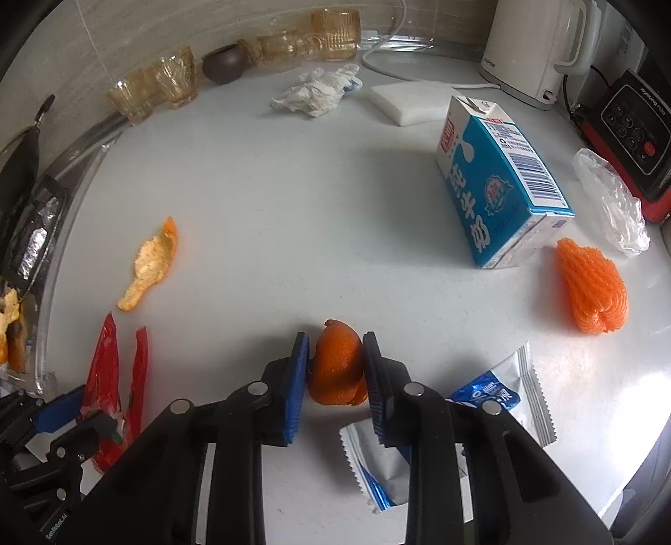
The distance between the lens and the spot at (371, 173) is 18.7 centimetres.
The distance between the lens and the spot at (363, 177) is 18.5 centimetres.
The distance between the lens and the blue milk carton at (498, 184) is 11.2 centimetres.
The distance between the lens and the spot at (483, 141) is 11.6 centimetres.
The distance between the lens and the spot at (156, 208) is 19.2 centimetres.
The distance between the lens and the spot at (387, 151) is 19.8 centimetres.
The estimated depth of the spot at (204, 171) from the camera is 20.4 centimetres.
